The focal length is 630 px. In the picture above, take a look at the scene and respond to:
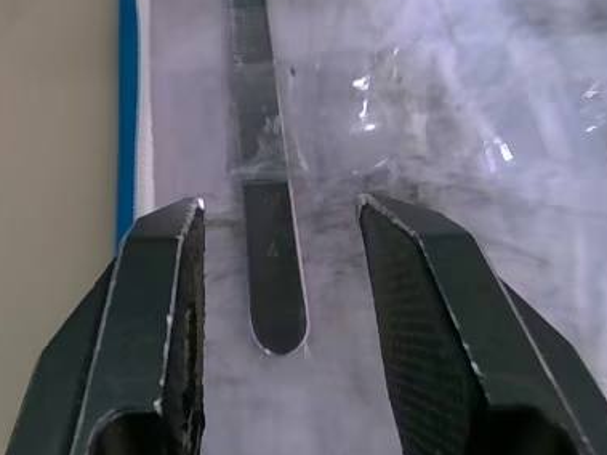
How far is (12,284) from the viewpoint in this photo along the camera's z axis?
0.404ft

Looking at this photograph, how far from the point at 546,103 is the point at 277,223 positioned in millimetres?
67

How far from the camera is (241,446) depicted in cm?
11.1

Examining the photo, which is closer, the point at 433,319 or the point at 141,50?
the point at 433,319

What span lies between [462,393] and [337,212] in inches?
2.68

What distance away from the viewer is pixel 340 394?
4.61 inches

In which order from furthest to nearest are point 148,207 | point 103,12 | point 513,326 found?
point 103,12
point 148,207
point 513,326

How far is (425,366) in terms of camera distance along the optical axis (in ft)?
0.24

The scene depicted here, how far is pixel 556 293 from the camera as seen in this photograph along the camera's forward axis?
0.13 m

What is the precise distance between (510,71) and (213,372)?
0.308 ft

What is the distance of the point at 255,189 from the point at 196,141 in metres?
0.02

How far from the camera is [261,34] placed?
0.14 m

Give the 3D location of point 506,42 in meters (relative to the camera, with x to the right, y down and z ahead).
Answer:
(0.047, -0.043, 0.151)

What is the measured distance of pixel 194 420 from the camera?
2.63 inches

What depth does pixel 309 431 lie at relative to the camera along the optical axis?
0.374 feet

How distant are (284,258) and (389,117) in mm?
41

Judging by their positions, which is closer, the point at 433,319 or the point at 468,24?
the point at 433,319

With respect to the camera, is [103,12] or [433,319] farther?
[103,12]

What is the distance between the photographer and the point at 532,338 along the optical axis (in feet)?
0.22

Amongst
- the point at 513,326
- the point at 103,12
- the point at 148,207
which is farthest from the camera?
the point at 103,12

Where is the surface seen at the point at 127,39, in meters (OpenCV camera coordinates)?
(-0.043, -0.046, 0.146)

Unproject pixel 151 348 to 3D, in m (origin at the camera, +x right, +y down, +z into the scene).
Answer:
(-0.015, 0.012, 0.062)

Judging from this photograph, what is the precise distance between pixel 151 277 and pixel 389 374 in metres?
0.04
